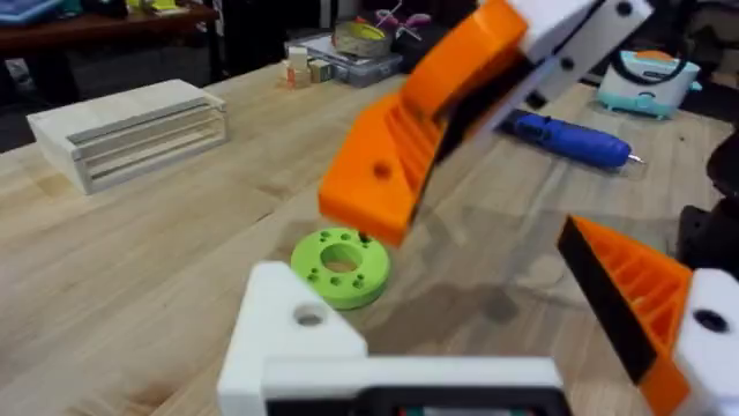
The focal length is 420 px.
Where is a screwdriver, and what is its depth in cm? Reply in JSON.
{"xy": [573, 136], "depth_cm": 58.7}
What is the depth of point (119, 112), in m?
0.49
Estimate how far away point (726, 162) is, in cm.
37.0
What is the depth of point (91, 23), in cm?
122.9
